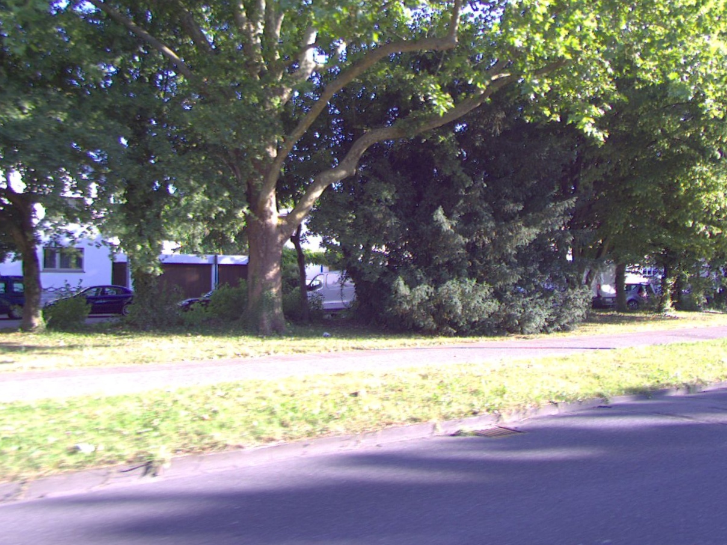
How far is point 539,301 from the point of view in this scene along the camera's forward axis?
18.3m

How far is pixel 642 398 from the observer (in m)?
8.57

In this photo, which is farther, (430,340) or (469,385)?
(430,340)

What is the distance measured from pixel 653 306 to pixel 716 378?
69.2 ft

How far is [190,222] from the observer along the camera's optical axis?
505 inches

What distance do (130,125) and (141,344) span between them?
519cm

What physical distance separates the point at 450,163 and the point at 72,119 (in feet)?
33.6

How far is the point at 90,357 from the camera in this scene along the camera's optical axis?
1069 cm

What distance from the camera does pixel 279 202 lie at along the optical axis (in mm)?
21133

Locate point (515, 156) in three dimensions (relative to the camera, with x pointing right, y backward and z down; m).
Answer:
(4.89, -19.44, -3.61)

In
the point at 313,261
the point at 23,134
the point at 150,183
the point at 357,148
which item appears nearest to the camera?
the point at 23,134

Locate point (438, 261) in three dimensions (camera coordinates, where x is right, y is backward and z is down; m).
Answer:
(2.13, -17.12, -0.32)

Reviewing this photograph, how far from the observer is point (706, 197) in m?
18.6

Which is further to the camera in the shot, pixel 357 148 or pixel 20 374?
pixel 357 148

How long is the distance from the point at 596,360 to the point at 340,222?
7840mm

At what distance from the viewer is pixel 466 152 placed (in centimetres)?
1892

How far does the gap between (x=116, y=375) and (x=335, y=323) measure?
10.4m

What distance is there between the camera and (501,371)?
950 centimetres

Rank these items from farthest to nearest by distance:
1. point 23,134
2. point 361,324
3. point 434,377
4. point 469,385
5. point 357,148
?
point 361,324, point 357,148, point 23,134, point 434,377, point 469,385

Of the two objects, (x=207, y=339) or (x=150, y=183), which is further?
(x=150, y=183)

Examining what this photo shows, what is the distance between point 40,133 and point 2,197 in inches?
218

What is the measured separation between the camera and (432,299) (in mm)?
15972

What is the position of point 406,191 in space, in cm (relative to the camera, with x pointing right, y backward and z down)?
(127, -1773, -230)
